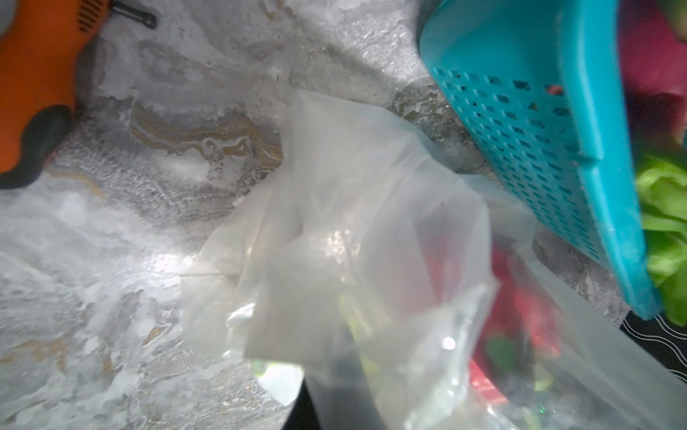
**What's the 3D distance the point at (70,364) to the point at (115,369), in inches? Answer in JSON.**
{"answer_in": 0.8}

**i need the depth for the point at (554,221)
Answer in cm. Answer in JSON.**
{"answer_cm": 18.6}

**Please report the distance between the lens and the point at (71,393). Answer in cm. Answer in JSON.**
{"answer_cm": 13.5}

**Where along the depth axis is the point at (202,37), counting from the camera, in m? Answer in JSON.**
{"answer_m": 0.111}

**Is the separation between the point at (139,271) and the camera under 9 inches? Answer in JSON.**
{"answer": true}

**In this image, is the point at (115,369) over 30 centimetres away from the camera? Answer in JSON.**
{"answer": false}

